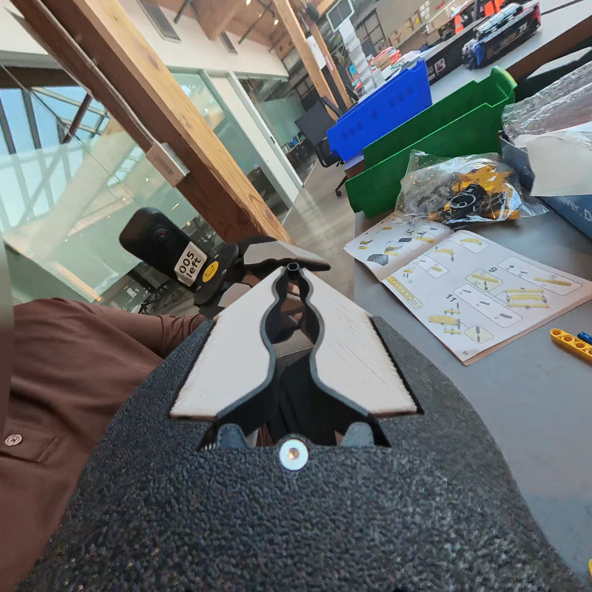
Estimate how far from the lens the point at <297, 30> is. (Unit: centimeters) Leave out the unit.
386.1
Estimate how far from the lens the point at <143, 338> is. (Unit: centimeters) Leave out the unit.
44.7
Estimate how far from the lens the point at <109, 400> is. (Unit: centimeters) Leave out the unit.
32.6
Estimate how far from the lens the point at <490, 76> is. (Unit: centimeters) Leave out the unit.
48.6
Estimate how far from the lens the point at <527, 336> is. (Unit: centimeters) Leave out the unit.
21.6
